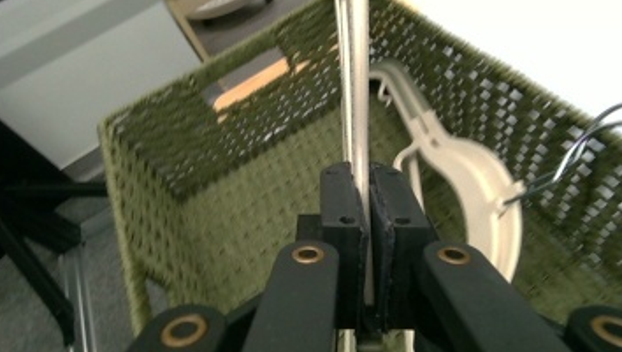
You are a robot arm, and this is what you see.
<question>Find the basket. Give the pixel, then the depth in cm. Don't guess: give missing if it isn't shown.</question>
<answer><211, 138>, 37.0 cm</answer>
